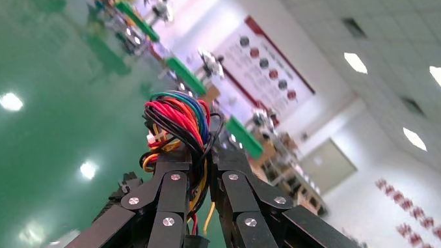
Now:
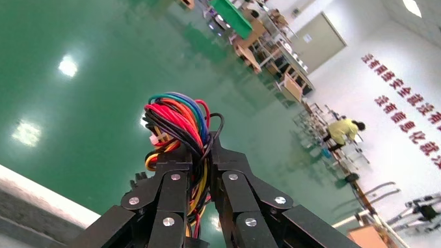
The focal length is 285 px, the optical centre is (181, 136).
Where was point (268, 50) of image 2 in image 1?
[279, 170]
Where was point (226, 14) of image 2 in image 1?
[238, 135]
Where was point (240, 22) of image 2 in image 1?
[252, 144]
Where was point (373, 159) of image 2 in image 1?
out of view
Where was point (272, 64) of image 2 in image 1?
[284, 184]
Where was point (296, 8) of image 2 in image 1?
[305, 134]
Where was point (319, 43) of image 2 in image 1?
[329, 166]
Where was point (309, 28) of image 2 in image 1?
[319, 152]
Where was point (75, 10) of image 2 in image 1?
[103, 132]
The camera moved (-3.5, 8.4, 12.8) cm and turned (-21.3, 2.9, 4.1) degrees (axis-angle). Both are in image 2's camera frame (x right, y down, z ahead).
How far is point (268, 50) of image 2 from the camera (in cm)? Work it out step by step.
Same point in image 1: (279, 170)
Lens distortion: small
With the camera's turn undone = (279, 170) rotated by (21.3, -2.9, -4.1) degrees = (264, 56)
Parallax in y = 56 - 50 = 6 px, too small to triangulate
Depth by eye: about 532.6 cm
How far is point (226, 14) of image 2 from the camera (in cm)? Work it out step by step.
Same point in image 1: (238, 135)
Lens distortion: small
With the camera's turn undone = (238, 135) rotated by (21.3, -2.9, -4.1) degrees = (223, 20)
Parallax in y = 20 - 14 = 6 px, too small to triangulate
Depth by eye: about 469.2 cm
